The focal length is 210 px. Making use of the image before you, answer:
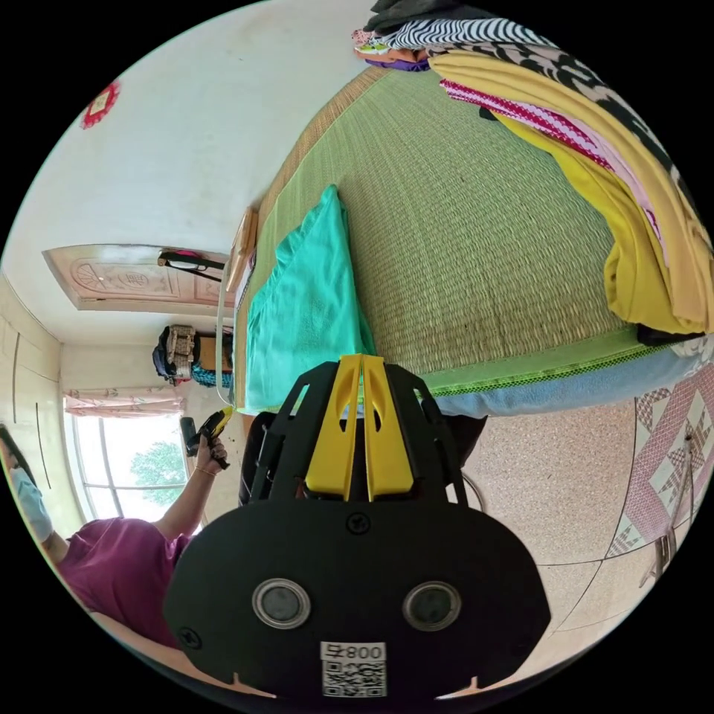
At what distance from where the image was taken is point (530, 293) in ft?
0.455

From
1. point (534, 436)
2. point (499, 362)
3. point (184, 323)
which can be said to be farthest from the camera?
point (184, 323)

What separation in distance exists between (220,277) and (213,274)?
65 millimetres

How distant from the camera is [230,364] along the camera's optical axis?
253.4 cm

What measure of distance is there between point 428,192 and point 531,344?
228mm

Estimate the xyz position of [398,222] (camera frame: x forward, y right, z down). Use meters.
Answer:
(0.252, 0.051, -0.196)

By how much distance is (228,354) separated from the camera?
98.60 inches

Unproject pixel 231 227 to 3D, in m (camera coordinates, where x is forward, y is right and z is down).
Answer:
(1.072, -0.875, -0.900)

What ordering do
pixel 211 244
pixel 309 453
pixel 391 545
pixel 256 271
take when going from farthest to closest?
pixel 211 244
pixel 256 271
pixel 309 453
pixel 391 545

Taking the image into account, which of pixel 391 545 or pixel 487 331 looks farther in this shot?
pixel 487 331

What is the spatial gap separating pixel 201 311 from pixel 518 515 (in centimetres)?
319.0

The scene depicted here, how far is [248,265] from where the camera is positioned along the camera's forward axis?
88.5cm

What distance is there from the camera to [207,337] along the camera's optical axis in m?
2.596

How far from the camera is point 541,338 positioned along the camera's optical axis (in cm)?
13.3

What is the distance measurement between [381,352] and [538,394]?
0.607 feet

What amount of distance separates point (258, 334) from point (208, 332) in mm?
2573

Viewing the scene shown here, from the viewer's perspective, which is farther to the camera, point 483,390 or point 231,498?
point 231,498

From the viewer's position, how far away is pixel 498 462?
26.16 inches

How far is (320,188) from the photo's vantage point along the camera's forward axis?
1.403 feet

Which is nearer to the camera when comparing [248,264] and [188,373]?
[248,264]

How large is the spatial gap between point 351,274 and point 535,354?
259 mm

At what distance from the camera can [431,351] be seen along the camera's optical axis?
21.4 cm

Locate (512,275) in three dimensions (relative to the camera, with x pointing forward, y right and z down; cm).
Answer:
(15.1, 13.6, -7.8)
